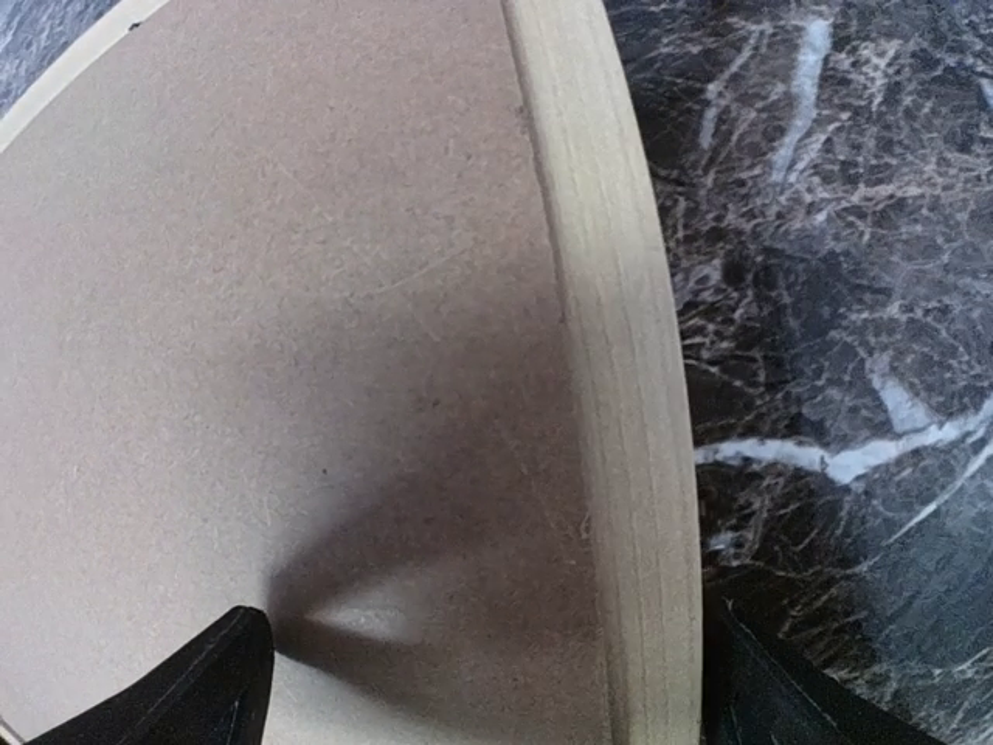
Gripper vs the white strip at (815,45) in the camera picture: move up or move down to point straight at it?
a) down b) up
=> b
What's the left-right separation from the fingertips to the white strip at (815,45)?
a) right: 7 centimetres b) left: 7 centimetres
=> a
